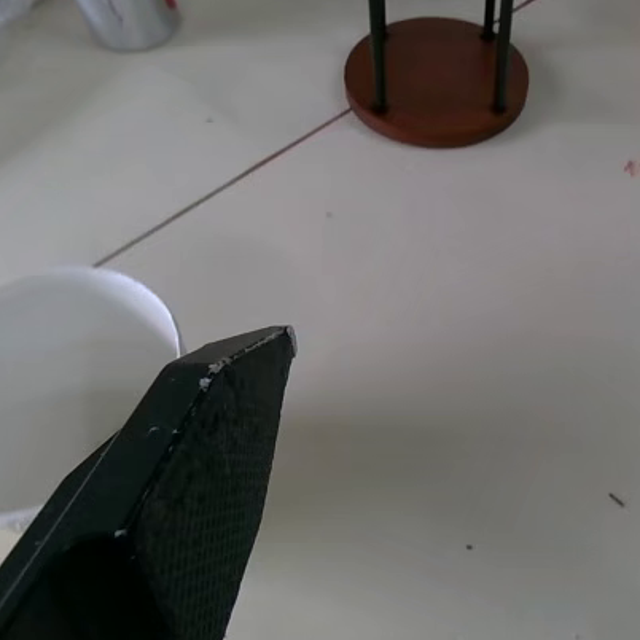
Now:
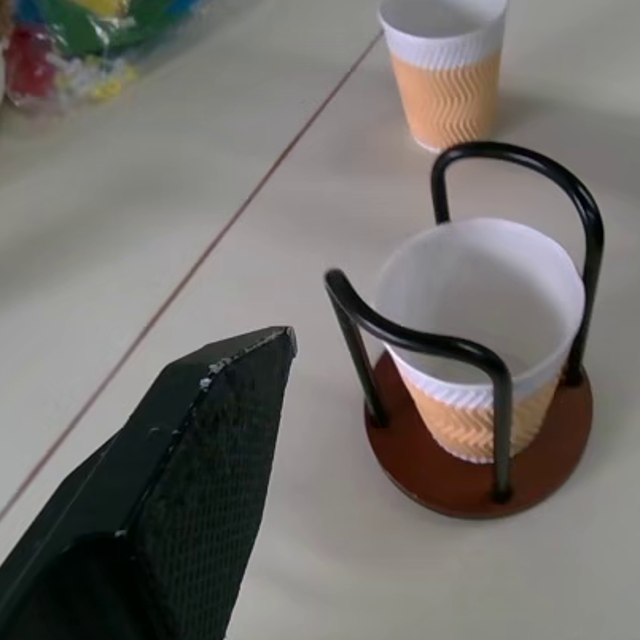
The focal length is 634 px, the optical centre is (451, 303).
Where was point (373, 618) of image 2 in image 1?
[517, 384]
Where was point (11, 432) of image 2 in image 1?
[242, 132]
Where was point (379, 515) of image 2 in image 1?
[546, 308]
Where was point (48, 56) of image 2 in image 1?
out of view
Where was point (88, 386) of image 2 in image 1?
[315, 120]
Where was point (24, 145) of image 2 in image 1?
out of view
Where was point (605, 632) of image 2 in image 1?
out of view
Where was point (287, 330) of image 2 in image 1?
on the gripper
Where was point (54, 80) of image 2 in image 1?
out of view
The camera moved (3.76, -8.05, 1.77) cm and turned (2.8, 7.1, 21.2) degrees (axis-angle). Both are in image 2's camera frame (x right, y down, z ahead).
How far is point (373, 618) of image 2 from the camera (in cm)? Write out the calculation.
Match in image 1: (517, 384)
Lens distortion: small
With the camera's turn undone = (517, 384) rotated by (-2.8, -7.1, -21.2) degrees = (471, 399)
Parallax in y = 399 - 618 = -219 px
Pixels from centre = 399 - 303 = 96 px
Depth = (focal length · move down - pixels from centre · move ahead) / parallax = (634 · (-8.05) - 96 · 1.77) / (-219) = (-5103.7 - 169.92) / (-219) = -5273.62 / (-219) = 24.1 cm
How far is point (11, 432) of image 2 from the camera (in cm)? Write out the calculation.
Match in image 1: (242, 132)
Lens distortion: small
With the camera's turn undone = (242, 132) rotated by (-2.8, -7.1, -21.2) degrees = (109, 261)
Parallax in y = 261 - 432 = -171 px
Pixels from centre = 261 - 303 = -42 px
Depth = (focal length · move down - pixels from centre · move ahead) / parallax = (634 · (-8.05) - (-42) · 1.77) / (-171) = (-5103.7 - (-74.34)) / (-171) = -5029.36 / (-171) = 29.4 cm
